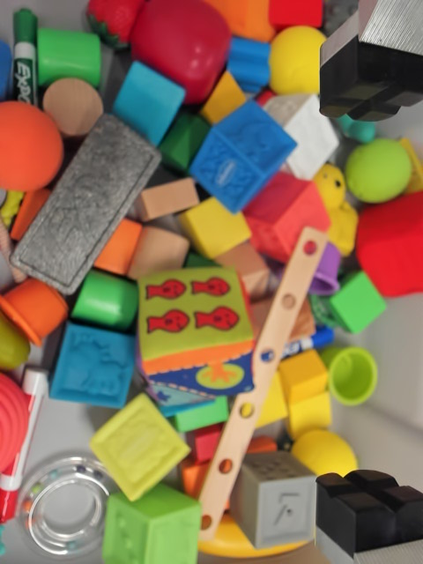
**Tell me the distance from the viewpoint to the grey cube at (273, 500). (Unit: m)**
0.354 meters

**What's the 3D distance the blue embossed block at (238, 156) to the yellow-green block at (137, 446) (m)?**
0.231 meters

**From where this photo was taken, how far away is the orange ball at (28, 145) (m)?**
0.296 meters

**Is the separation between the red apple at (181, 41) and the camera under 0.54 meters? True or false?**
true

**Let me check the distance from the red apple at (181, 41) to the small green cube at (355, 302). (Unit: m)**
0.276 meters

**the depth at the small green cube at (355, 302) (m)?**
0.435 meters

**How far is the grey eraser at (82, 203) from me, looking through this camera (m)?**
0.322 meters

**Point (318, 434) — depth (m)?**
0.418 meters

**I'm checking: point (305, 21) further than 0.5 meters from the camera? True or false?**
false

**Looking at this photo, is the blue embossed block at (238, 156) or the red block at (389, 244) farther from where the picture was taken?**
the red block

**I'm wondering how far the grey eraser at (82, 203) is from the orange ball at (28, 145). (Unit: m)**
0.051 meters

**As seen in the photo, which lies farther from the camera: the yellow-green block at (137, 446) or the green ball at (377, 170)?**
the green ball

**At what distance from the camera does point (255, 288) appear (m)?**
0.414 meters

